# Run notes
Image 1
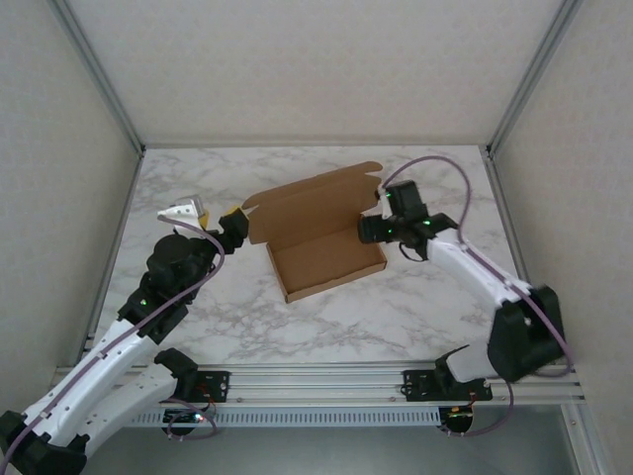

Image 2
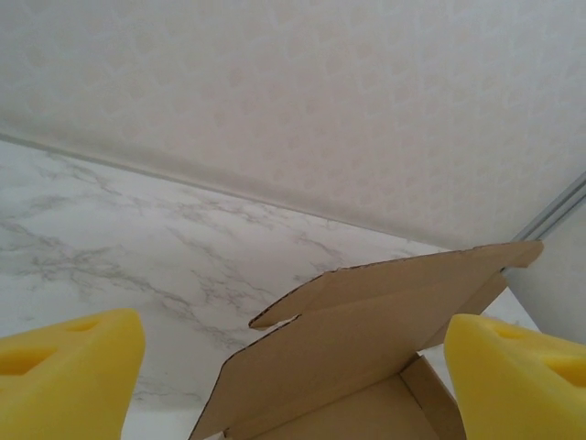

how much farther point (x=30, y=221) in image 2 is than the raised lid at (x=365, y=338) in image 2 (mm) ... 121
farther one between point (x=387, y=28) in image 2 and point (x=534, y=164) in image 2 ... point (x=534, y=164) in image 2
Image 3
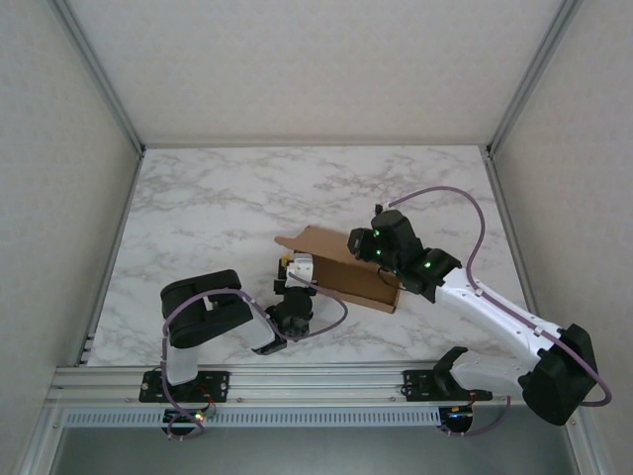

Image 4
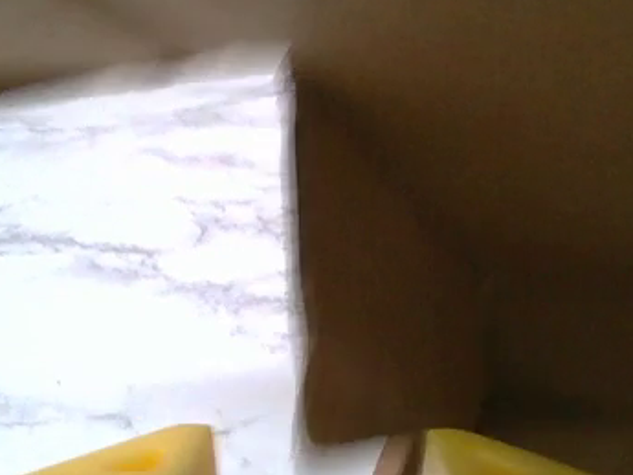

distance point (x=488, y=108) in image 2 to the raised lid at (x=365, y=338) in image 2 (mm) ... 503
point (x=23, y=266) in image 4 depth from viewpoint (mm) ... 359
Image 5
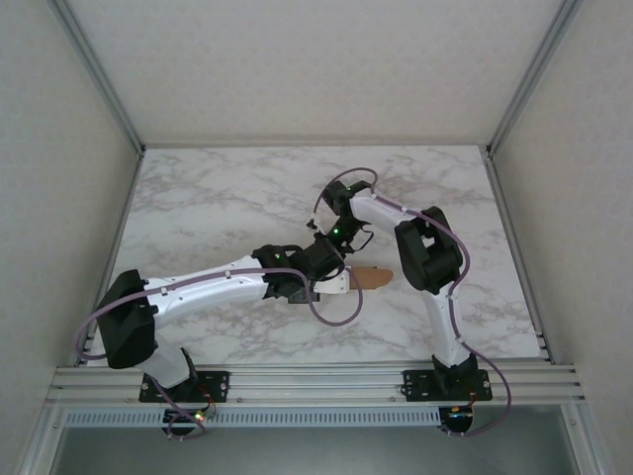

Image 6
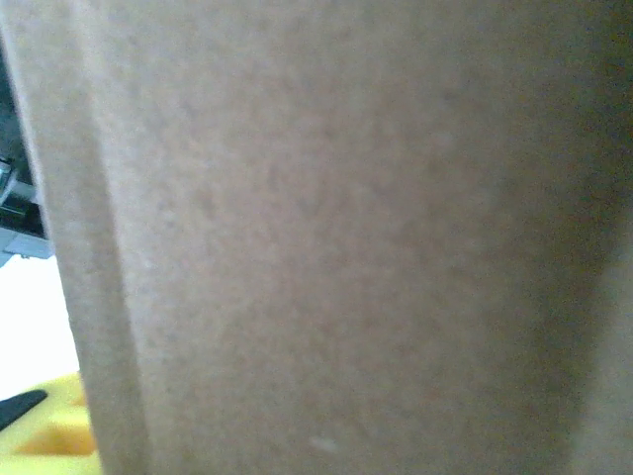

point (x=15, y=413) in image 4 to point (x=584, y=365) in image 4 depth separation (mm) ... 73
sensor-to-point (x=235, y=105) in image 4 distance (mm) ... 504
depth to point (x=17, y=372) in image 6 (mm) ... 486
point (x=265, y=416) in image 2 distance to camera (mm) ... 338
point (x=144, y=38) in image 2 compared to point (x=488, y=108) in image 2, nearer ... point (x=144, y=38) in image 2
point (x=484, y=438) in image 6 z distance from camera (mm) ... 55
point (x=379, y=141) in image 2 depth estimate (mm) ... 631
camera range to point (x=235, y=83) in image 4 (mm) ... 545
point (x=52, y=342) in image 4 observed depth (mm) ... 304
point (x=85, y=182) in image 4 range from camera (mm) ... 433
